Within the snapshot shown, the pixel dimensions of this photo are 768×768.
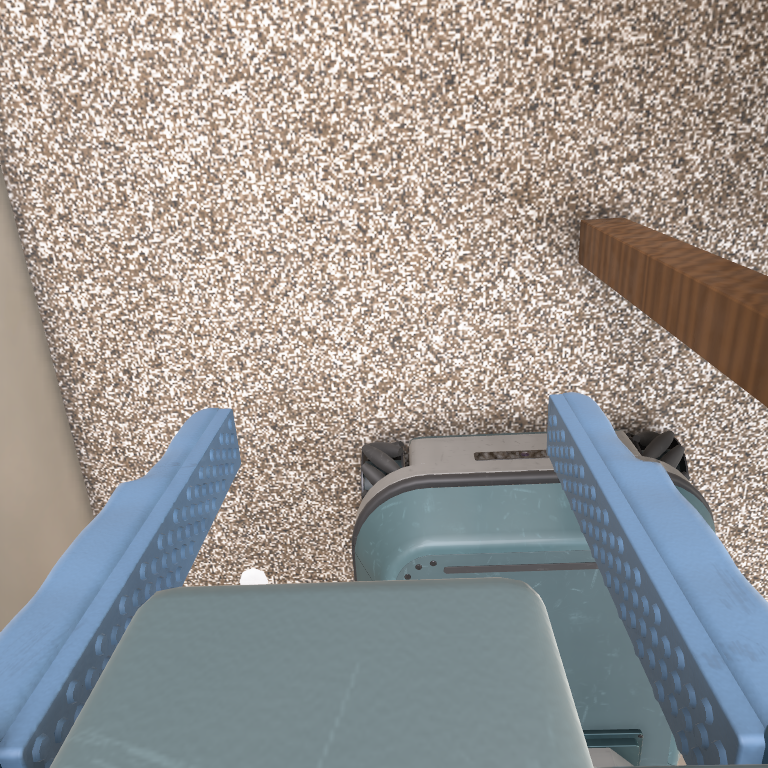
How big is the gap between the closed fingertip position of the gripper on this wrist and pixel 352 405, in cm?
83.1

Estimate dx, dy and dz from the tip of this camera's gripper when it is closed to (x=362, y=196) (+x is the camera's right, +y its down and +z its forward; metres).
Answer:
(-0.031, -0.270, 0.712)

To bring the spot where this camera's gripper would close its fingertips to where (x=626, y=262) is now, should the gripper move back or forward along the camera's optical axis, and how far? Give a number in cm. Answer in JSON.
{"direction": "forward", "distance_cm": 53.5}

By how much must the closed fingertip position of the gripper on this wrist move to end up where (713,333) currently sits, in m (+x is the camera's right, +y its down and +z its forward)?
(0.259, -0.052, 0.340)

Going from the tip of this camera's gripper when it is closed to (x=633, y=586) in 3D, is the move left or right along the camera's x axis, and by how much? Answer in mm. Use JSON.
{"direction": "right", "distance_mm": 39}

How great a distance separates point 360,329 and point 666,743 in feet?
2.371

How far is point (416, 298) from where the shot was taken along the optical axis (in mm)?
931

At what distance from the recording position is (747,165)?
852 mm

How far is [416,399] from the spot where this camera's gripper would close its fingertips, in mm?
824

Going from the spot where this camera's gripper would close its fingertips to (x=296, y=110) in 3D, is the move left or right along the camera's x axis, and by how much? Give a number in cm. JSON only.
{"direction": "left", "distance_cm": 11.7}

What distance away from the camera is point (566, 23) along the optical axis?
0.797 m

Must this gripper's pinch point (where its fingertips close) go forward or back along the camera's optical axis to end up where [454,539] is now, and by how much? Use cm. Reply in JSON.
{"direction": "forward", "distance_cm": 61.5}

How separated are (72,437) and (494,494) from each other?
678 mm

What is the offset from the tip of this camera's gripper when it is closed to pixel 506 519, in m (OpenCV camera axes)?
(0.150, 0.156, 0.627)

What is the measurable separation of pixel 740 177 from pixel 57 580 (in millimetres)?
972

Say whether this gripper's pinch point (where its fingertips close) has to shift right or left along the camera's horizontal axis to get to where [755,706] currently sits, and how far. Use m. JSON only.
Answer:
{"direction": "right", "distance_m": 0.041}

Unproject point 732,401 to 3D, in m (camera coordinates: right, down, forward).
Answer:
(0.531, 0.027, 0.977)

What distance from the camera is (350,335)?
3.133ft

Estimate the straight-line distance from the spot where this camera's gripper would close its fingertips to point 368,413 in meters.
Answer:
0.834

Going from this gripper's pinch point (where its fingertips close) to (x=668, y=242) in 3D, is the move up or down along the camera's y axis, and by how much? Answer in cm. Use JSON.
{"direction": "up", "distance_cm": 16.5}
